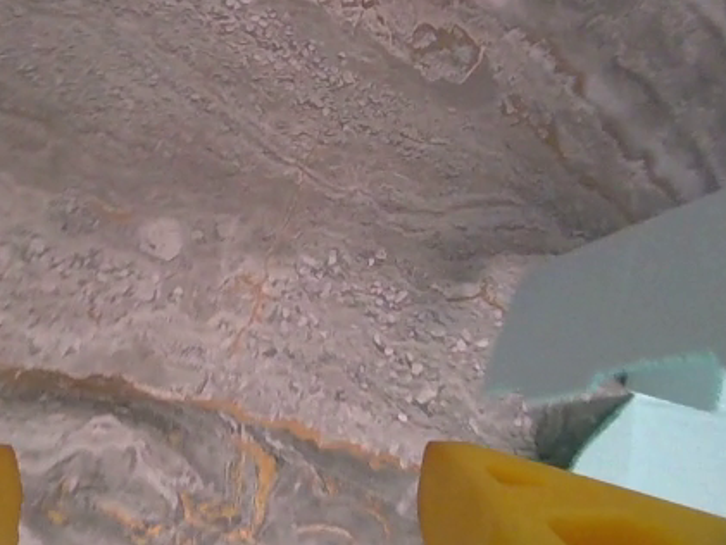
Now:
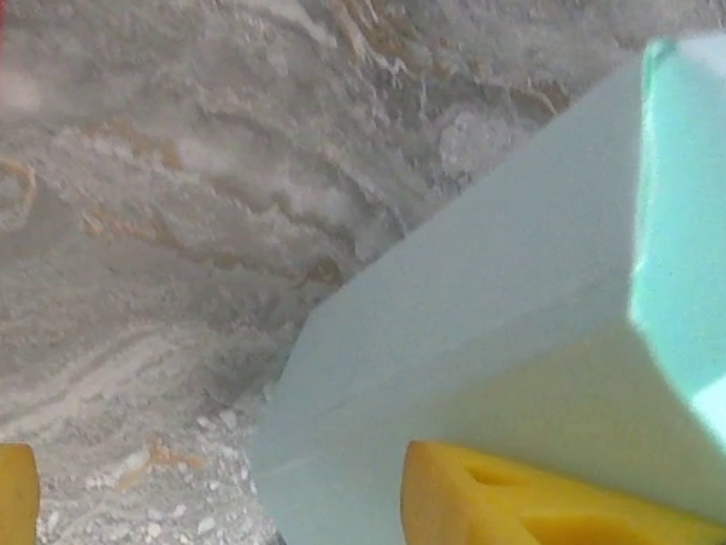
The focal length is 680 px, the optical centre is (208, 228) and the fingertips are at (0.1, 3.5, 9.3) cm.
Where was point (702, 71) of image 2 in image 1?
out of view
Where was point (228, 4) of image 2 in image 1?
out of view
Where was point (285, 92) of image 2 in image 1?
[686, 76]
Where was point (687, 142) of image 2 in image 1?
out of view
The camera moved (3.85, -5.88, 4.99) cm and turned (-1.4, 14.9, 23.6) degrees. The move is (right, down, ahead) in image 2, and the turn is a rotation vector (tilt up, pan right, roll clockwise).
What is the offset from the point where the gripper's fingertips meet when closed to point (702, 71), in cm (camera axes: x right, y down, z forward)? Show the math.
Match in image 1: out of view, so can't triangulate
Depth by eye ≈ 8.3 cm
Right of the camera ≈ 6.2 cm
Down from the camera ≈ -2.0 cm
Offset = (right, down, depth) - fingertips = (6.2, -2.0, 8.3) - (0.1, 3.5, 9.3) = (6.1, -5.5, -1.0) cm
If I closed now, would that point be between the fingertips? no
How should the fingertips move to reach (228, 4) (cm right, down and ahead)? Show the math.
Match in image 1: out of view, so can't triangulate
Depth by eye ≈ 17.7 cm
Right of the camera = (x - centre x) · depth / focal length = (228 - 208) · 17.7 / 680 = 0.5 cm
Down from the camera = (y - centre y) · depth / focal length = (4 - 228) · 17.7 / 680 = -5.8 cm
Offset = (right, down, depth) - fingertips = (0.5, -5.8, 17.7) - (0.1, 3.5, 9.3) = (0.4, -9.3, 8.4) cm
If I closed now, would that point be between the fingertips? no
